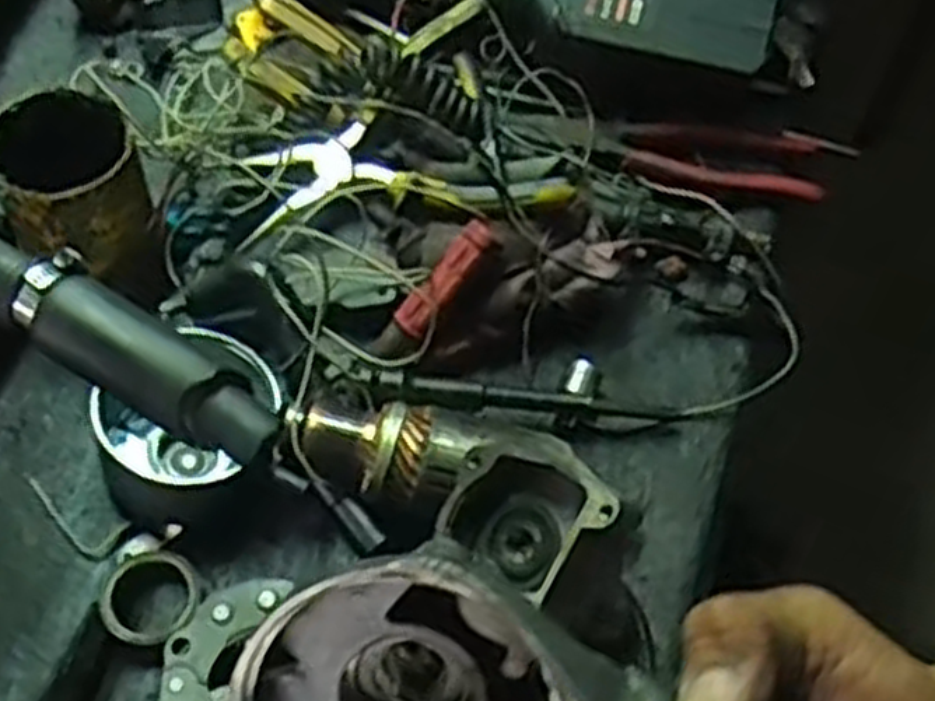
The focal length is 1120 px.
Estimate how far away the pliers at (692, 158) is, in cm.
69.7
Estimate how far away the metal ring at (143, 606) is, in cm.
55.0
